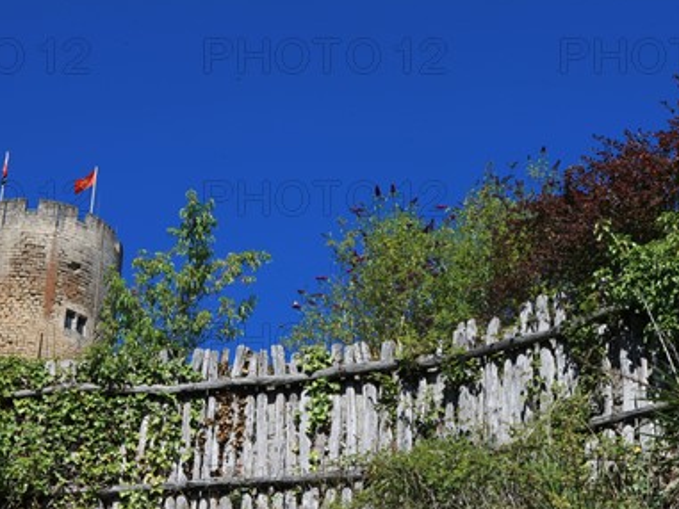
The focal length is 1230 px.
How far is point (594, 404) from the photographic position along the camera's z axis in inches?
399

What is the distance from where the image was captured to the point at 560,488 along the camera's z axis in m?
9.09

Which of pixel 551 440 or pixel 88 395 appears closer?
pixel 551 440

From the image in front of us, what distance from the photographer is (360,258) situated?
18.7 metres

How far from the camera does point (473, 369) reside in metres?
11.0

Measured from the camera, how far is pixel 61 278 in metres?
22.8

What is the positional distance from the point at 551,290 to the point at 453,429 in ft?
6.91

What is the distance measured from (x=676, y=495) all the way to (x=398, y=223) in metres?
10.2

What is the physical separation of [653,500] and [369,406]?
9.87ft

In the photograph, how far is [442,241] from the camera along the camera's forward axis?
1840 cm

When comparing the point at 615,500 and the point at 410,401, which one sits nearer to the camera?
the point at 615,500

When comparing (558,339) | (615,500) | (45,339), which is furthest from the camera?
(45,339)

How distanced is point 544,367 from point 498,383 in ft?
1.56

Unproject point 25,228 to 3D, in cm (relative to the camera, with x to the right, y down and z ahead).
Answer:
(-577, -48, 2281)

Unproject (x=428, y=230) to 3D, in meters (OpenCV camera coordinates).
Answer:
(1.35, -0.36, 18.53)

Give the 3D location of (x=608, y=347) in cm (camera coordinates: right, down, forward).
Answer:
(226, 79, 1026)

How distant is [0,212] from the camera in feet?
75.8

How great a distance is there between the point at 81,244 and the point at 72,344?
197cm

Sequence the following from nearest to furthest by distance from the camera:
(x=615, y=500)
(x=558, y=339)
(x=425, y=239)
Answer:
(x=615, y=500), (x=558, y=339), (x=425, y=239)

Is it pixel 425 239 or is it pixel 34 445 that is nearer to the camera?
pixel 34 445

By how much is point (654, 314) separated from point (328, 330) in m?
9.25

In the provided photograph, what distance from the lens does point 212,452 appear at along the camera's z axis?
38.1 feet

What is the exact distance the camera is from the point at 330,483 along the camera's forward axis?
11115 mm
